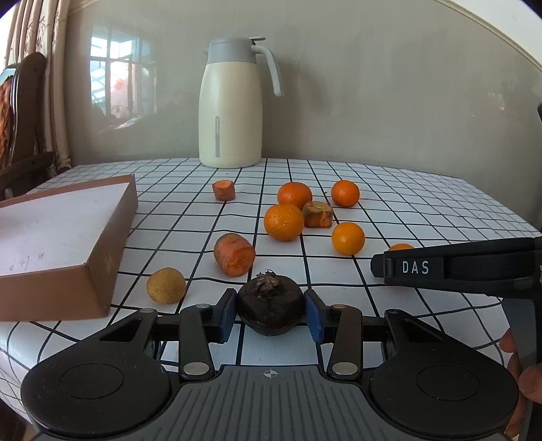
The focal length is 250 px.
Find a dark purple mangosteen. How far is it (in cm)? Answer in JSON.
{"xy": [269, 309], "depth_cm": 12.8}
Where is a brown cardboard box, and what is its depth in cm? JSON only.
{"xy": [68, 244], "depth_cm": 21.8}
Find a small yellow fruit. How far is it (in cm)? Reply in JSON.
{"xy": [166, 285], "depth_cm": 15.8}
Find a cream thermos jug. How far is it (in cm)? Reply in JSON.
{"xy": [232, 105], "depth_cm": 42.5}
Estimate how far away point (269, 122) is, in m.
0.56
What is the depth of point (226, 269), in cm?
19.1
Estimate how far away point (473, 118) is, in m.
0.51
